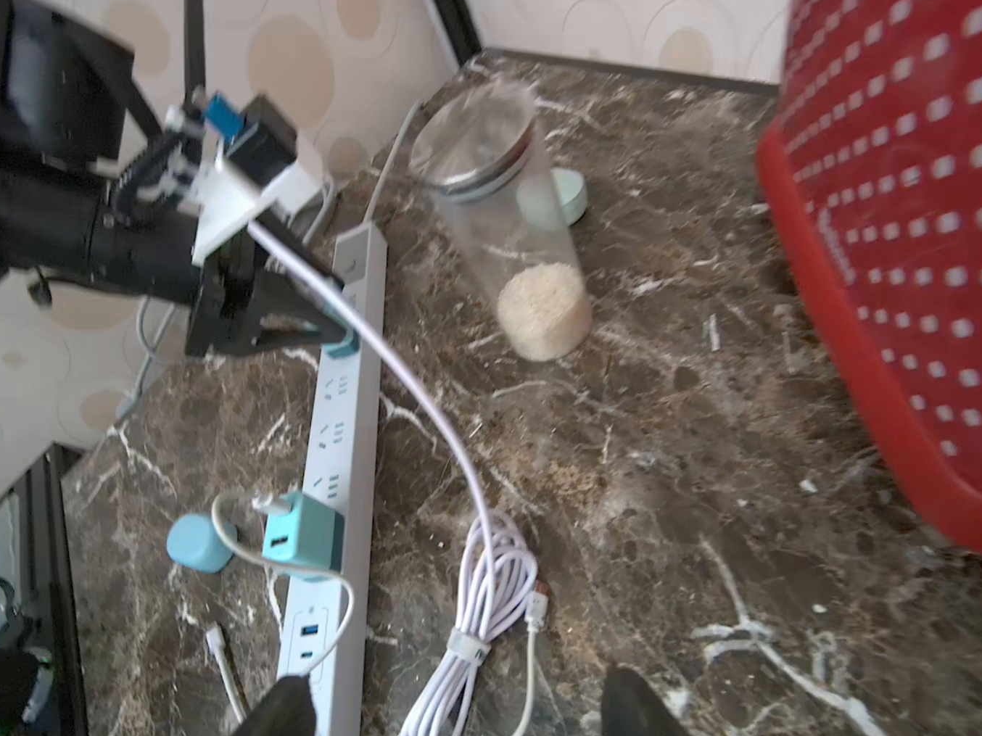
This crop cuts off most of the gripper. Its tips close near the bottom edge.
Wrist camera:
gripper advance to level with the toaster located at (x=967, y=251) (cm) = 10.5
the toaster located at (x=967, y=251) left-right relation to gripper = right
